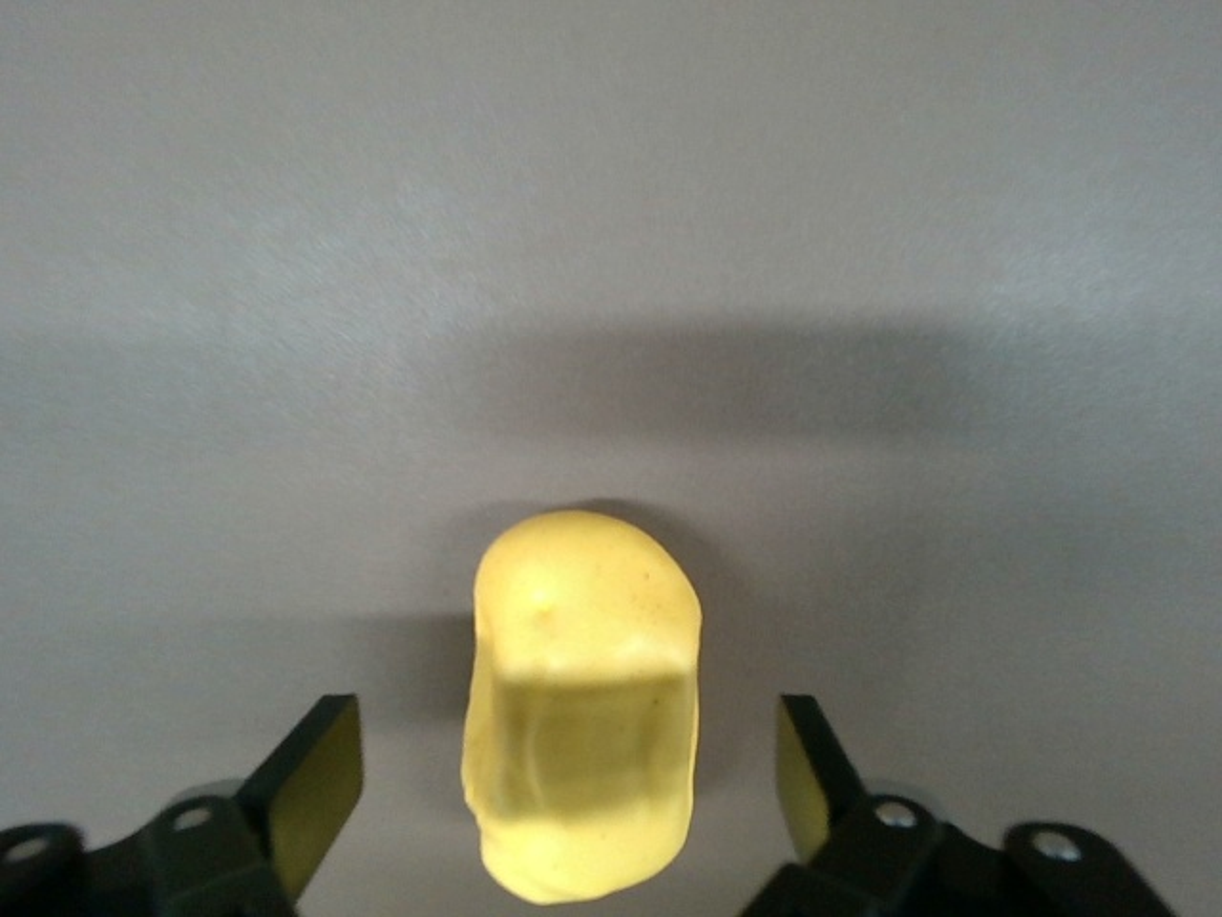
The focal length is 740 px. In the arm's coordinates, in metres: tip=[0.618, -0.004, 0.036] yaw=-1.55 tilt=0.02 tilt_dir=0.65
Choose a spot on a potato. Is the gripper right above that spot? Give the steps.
Potato: at (581, 725)
Where the gripper would land: (570, 746)
Gap right in the picture ≈ 0.003 m
Gap up in the picture ≈ 0.006 m
Picture right, in the arm's axes = (cos(yaw), sin(yaw)) = (cos(-1.55), sin(-1.55)) = (0.021, -1.000)
Picture up, in the arm's axes = (-sin(yaw), cos(yaw)) = (1.000, 0.021)
Move = gap right × picture right + gap up × picture up = 0.003 × (0.021, -1.000) + 0.006 × (1.000, 0.021) = (0.006, -0.003) m
Goal = tip + move = (0.618, -0.004) + (0.006, -0.003) = (0.624, -0.007) m
Length of the move = √(0.006² + (-0.003)²) = 0.007 m
Lined up (within 0.02 m)? 0.007 < 0.02, so yes
